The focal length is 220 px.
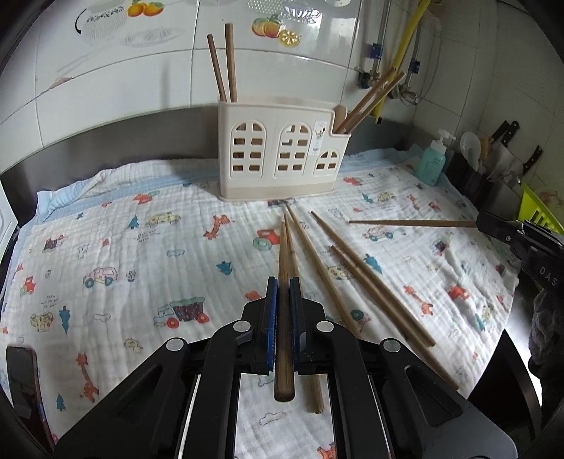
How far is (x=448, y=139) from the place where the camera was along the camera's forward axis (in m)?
0.459

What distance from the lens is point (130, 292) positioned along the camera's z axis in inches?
6.87

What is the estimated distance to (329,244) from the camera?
0.266 m

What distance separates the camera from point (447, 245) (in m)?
0.299

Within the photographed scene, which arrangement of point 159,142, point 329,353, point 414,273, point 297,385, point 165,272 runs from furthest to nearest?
point 159,142 > point 414,273 > point 165,272 > point 297,385 > point 329,353

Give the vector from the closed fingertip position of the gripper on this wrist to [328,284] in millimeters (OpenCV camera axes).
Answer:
(46, 24, 90)

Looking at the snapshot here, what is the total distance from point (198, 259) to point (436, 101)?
2.435 feet

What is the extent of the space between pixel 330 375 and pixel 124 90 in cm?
43.7

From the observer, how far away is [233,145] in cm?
25.2

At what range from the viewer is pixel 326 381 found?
0.484 ft

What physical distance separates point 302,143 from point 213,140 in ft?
0.591

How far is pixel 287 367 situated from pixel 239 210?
0.241 m

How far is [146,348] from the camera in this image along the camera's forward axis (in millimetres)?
140

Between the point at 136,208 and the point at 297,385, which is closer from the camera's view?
the point at 297,385

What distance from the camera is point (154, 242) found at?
0.227 metres

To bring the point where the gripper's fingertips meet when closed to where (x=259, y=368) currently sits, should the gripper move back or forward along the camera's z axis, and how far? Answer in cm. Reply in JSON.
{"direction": "back", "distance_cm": 6.5}

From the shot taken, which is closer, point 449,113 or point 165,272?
point 165,272

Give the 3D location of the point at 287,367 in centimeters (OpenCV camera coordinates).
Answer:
(0.1, 5.4, 7.3)

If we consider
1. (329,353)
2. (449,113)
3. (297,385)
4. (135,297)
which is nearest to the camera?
(329,353)

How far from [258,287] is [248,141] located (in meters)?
0.172

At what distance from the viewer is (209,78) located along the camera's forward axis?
0.298 metres

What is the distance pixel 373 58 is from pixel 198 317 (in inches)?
22.70

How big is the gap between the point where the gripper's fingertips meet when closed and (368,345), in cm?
6.9

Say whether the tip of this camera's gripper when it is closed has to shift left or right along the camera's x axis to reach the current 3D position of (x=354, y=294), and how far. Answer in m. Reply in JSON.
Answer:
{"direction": "right", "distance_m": 0.075}

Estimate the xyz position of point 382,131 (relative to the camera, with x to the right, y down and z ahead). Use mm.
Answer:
(273, -270, 518)

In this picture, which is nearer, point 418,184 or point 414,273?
point 414,273

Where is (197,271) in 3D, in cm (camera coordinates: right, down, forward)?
(-9.1, 4.5, 21.1)
